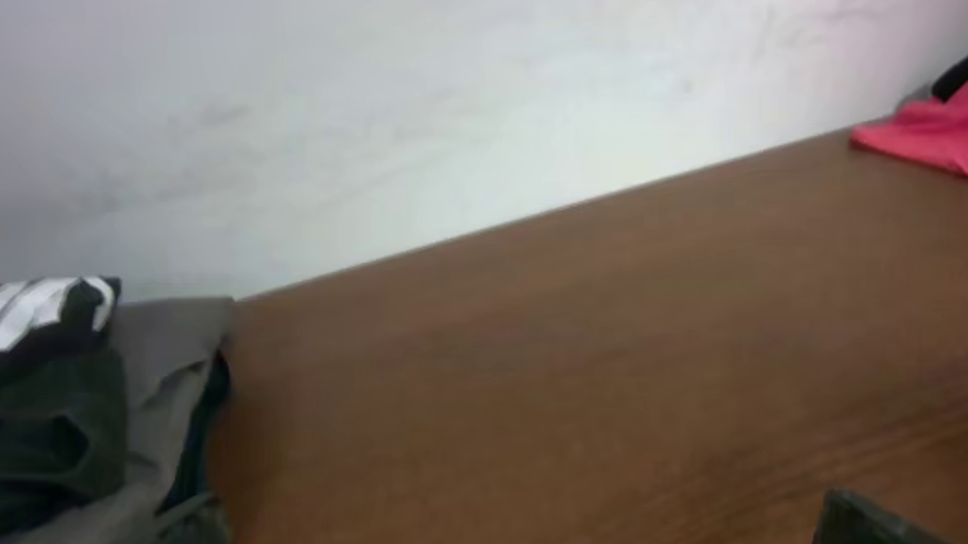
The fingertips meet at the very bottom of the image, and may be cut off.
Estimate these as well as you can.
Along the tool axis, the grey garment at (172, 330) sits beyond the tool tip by 11.2in.
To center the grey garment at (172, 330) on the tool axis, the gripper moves 9.4in to the left and 4.6in down.
